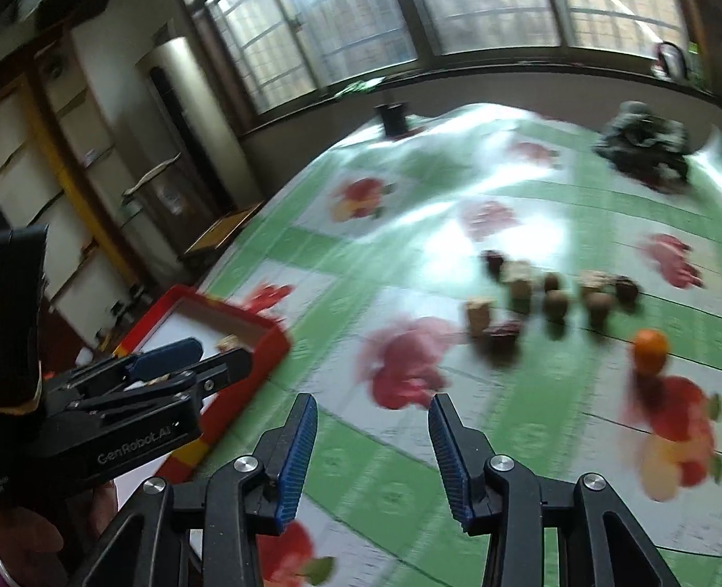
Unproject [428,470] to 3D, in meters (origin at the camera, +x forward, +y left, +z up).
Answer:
(0.167, -0.041, -0.105)

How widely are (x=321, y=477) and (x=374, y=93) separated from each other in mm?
1550

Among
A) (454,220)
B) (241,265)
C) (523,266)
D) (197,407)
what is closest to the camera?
(197,407)

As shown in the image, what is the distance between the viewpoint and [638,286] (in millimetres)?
185

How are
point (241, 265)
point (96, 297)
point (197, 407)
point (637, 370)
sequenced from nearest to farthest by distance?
point (197, 407) → point (637, 370) → point (241, 265) → point (96, 297)

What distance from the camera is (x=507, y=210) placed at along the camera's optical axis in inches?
13.44

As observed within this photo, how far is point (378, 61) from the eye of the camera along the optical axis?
1352mm

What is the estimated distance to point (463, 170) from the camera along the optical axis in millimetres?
429

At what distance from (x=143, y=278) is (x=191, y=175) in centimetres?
72.3

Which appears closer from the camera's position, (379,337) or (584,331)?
(584,331)

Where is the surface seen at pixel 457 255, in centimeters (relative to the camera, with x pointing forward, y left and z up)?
(30.9, -9.7, 3.9)

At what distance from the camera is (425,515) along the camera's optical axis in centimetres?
14.6

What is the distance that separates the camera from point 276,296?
1.200 feet

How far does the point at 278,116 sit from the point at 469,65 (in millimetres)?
1252

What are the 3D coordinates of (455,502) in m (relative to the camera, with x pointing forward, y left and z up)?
(0.069, -0.025, -0.055)

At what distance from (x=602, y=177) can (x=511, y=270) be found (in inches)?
11.37

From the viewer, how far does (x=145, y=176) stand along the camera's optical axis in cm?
137.3

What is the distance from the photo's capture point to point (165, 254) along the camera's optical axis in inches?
68.79

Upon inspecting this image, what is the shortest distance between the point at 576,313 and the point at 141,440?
0.921ft

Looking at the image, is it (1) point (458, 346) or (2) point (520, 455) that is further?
(1) point (458, 346)

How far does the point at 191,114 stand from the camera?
150.0 centimetres

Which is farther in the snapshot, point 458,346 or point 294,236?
point 294,236

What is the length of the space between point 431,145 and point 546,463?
46.7cm
